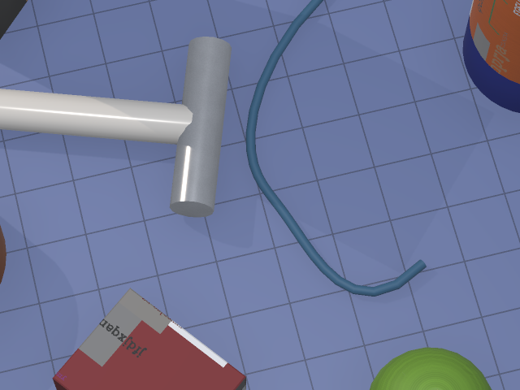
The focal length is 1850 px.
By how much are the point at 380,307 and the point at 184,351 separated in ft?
0.409

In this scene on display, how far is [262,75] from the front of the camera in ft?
3.808

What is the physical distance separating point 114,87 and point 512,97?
0.248 meters

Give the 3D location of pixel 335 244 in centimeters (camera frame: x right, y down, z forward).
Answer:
(4.6, 3.0, 112.5)

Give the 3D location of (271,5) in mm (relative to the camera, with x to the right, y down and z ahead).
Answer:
(8, -121, 1184)

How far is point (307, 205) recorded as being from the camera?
44.64 inches

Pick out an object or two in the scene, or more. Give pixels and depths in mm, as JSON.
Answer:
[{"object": "hammer", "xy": [147, 122], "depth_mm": 1127}]

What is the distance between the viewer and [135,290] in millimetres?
1113

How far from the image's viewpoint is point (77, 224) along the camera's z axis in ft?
3.703

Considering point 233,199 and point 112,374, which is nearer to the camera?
point 112,374

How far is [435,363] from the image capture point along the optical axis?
103.1 cm

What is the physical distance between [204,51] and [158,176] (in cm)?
8.2

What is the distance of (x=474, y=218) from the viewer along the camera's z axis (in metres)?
1.131

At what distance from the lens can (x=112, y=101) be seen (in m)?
1.134

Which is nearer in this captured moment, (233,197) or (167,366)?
(167,366)

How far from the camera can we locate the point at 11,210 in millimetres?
1132

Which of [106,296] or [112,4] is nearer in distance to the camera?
[106,296]

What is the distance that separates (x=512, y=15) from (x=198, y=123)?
203mm
